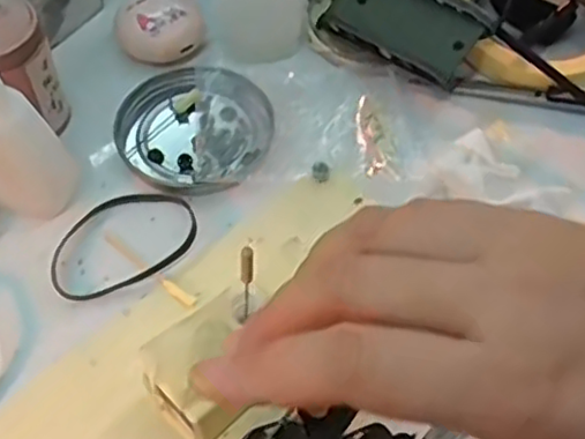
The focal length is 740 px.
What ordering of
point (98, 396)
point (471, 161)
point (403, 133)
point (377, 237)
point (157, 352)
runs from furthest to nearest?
point (403, 133)
point (471, 161)
point (98, 396)
point (157, 352)
point (377, 237)

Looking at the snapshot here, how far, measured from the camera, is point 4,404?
310 mm

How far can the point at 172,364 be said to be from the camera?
0.910 feet

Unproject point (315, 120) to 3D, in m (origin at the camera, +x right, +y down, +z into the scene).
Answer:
(0.012, -0.051, 0.384)

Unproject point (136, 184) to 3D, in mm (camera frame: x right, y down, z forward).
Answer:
(-76, -17, 369)

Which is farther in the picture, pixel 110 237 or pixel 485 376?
pixel 110 237

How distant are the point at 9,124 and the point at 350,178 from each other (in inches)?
6.16

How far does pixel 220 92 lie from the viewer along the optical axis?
0.40m

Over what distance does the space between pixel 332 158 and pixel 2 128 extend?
0.498 ft

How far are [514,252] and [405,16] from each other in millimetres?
239

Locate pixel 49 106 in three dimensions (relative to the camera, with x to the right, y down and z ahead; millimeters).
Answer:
(-120, -55, 372)

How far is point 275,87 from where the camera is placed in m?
0.40

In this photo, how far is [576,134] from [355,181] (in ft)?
0.42

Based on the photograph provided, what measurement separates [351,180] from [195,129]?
8.7 centimetres

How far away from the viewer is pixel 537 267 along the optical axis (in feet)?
0.60

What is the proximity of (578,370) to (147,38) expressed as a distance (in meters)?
0.30

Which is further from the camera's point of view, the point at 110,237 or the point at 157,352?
the point at 110,237

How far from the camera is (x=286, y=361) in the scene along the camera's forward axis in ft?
0.59

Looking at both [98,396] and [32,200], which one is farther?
[32,200]

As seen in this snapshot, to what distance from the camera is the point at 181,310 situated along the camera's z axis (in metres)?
0.33

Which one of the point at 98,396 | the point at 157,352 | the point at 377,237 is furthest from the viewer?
the point at 98,396

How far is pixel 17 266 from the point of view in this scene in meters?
0.35

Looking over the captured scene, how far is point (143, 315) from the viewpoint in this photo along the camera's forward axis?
0.33 metres
